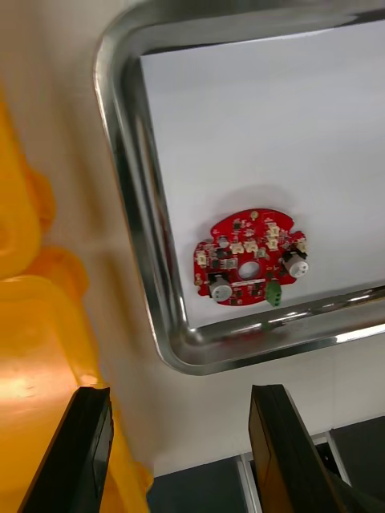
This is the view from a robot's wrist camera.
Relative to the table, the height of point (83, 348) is 7cm.
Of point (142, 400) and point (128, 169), point (142, 400) is lower.
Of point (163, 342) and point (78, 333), point (163, 342) is lower.
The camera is 23cm above the table.
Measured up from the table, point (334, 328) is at 3cm.
